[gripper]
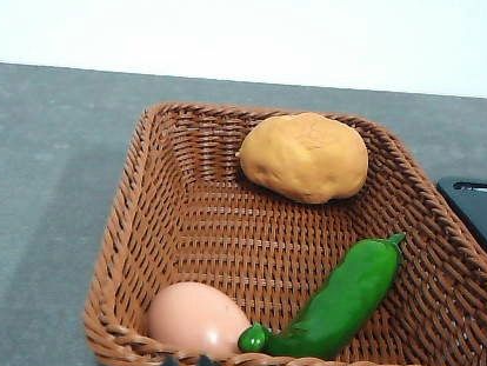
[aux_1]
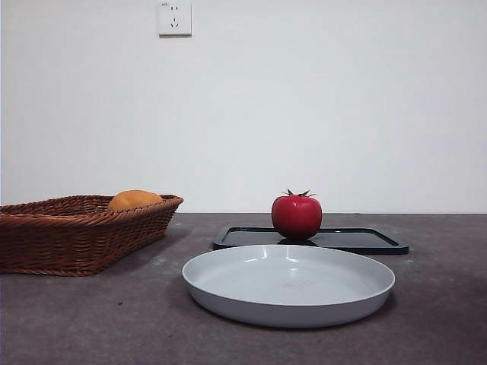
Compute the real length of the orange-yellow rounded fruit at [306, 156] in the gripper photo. 9.0 cm
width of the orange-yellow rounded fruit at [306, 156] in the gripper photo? 6.3 cm
